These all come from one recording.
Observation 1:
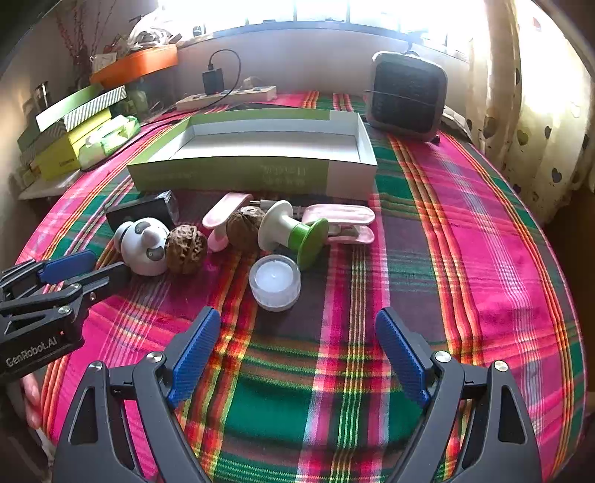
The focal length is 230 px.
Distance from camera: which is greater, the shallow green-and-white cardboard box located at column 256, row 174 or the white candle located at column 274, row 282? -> The shallow green-and-white cardboard box is deeper.
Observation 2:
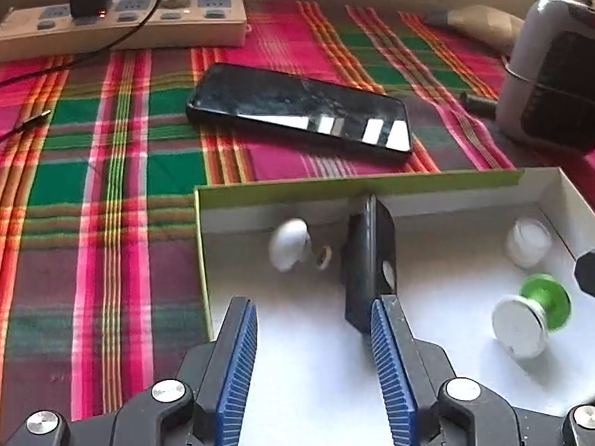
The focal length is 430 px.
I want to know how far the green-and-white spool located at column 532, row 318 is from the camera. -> The camera is 6.9 inches from the green-and-white spool located at column 532, row 318.
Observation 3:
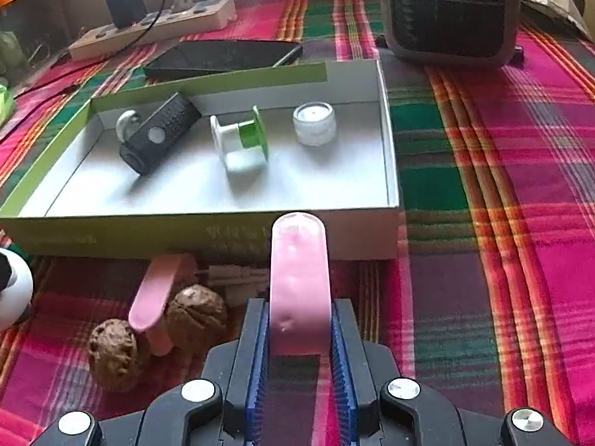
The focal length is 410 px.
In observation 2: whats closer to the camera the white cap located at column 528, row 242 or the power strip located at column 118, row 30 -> The closer one is the white cap.
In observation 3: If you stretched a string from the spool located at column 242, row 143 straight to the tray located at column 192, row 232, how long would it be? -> They're about 3.1 inches apart.
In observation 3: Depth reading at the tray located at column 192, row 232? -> The camera is 7.5 inches from the tray located at column 192, row 232.
